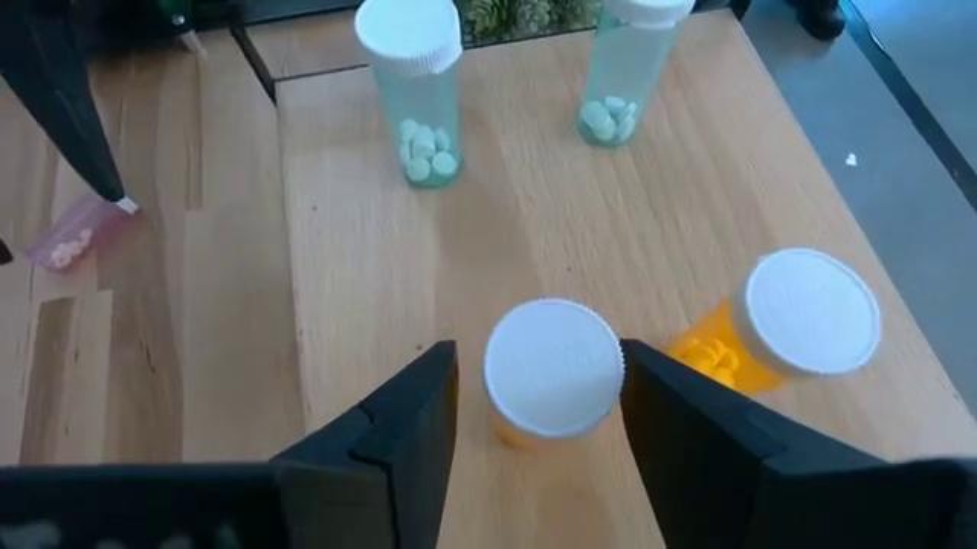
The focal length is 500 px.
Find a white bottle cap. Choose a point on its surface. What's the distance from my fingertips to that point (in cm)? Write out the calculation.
Where the fingertips would meet: at (546, 359), depth ≈ 10.9 cm
White bottle cap: at (805, 307), depth ≈ 9.6 cm
Ahead = object depth - fingertip depth = 9.6 - 10.9 = -1.3 cm
Right of the fingertips ≈ 5.0 cm
Down from the fingertips ≈ -1.2 cm
Distance = √(ahead² + right² + down²) = √((-1.3)² + 5.0² + (-1.2)²) = 5.3 cm
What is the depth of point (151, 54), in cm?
39.2
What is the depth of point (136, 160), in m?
0.353
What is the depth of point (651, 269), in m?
0.166
